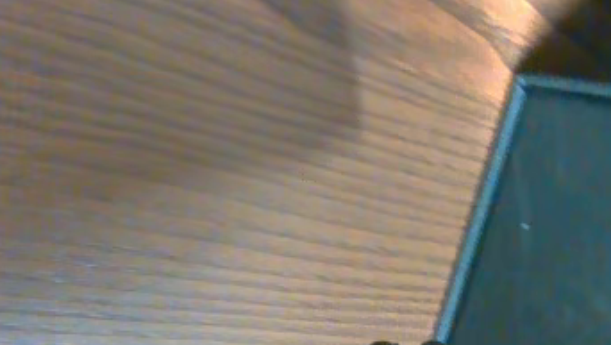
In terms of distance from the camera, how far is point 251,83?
0.388 ft

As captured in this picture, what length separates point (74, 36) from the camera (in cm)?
10.4

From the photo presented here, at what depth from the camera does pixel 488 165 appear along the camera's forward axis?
0.493 ft

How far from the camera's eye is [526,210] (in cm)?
14.1

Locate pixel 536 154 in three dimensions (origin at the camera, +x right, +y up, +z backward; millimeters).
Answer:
(59, 4, -141)

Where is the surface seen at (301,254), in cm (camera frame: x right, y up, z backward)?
(0.0, -1.8, -13.3)

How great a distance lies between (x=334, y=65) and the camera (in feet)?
0.410

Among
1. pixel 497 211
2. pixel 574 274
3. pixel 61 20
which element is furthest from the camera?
pixel 497 211

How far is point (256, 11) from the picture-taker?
0.377 feet

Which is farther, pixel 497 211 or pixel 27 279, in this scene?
pixel 497 211

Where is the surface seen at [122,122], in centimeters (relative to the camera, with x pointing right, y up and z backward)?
(-3.2, 0.9, -11.0)

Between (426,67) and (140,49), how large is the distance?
6.3 centimetres

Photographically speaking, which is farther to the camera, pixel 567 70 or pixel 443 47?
pixel 567 70

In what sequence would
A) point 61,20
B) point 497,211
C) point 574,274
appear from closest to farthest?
point 61,20 → point 574,274 → point 497,211

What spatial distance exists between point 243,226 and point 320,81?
0.034m

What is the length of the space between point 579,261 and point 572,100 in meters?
0.040

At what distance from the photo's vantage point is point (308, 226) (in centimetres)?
13.2

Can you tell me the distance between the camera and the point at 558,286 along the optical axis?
129 millimetres

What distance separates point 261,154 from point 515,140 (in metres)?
0.069

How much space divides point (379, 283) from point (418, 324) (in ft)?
0.066

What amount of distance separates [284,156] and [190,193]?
0.021 m

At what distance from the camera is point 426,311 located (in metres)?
0.154

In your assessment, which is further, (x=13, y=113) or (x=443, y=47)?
(x=443, y=47)
